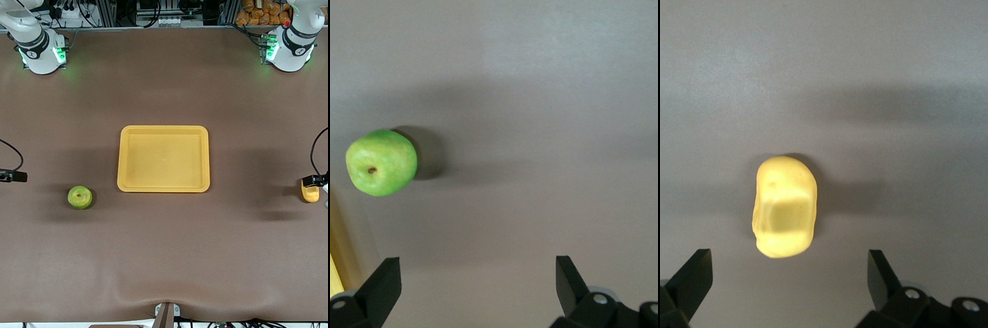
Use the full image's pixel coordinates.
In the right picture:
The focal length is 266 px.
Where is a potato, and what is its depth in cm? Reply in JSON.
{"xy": [785, 207], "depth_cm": 21.9}
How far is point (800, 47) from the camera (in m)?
0.224
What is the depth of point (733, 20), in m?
0.222
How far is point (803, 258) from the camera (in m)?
0.275
